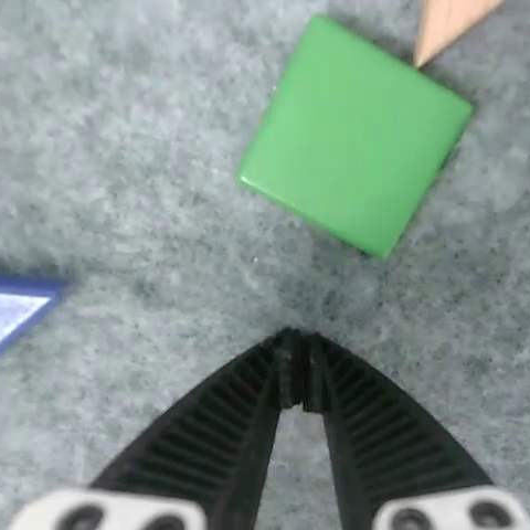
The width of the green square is 3.5 cm.
